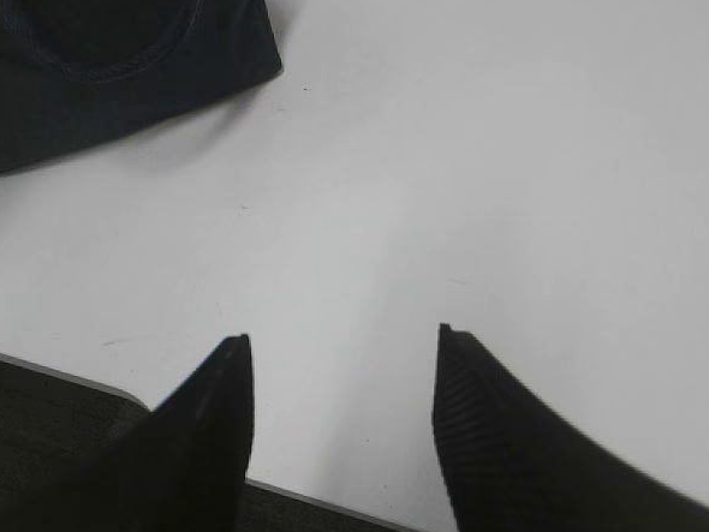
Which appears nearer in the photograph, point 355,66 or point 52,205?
point 52,205

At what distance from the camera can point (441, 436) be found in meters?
0.119

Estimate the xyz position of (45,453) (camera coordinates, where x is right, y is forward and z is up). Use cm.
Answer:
(-53.5, 103.4, -32.4)

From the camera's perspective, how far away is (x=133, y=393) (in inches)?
12.92

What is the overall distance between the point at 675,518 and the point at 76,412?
116.7 centimetres

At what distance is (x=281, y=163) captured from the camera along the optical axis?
0.428 m

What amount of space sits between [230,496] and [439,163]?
14.49 inches

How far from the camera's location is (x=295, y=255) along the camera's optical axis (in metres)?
0.388

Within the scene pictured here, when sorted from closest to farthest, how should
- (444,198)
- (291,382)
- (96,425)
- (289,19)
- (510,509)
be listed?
(510,509) < (291,382) < (444,198) < (289,19) < (96,425)

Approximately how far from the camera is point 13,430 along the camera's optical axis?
1051 millimetres

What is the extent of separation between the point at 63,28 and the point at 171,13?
2.48 inches

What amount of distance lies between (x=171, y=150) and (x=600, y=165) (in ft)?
1.051

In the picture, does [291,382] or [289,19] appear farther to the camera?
[289,19]

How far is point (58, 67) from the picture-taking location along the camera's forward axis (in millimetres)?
330

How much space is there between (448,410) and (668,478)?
0.286 m

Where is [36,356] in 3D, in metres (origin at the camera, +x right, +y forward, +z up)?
(-0.178, 0.333, -0.050)

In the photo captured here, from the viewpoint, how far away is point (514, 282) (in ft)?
1.281

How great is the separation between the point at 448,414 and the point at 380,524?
0.751ft

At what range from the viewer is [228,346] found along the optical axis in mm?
110

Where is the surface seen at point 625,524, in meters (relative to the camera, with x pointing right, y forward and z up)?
(0.028, 0.062, -0.026)

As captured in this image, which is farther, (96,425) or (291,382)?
(96,425)

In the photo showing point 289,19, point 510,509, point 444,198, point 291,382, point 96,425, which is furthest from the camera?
point 96,425

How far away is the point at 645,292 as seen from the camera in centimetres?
39.5
